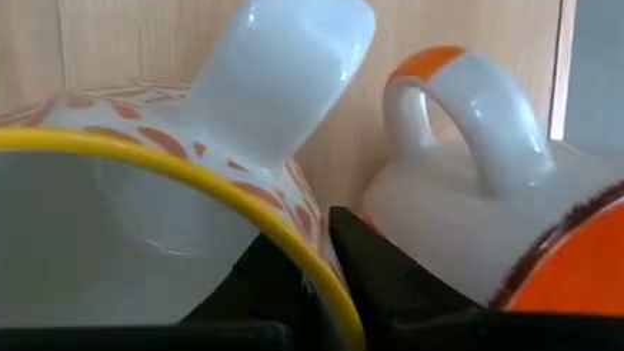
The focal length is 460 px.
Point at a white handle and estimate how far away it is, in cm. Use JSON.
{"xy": [480, 97], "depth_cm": 9.7}
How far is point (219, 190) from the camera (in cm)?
6.6
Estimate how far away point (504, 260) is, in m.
0.089
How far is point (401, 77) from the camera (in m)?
0.117
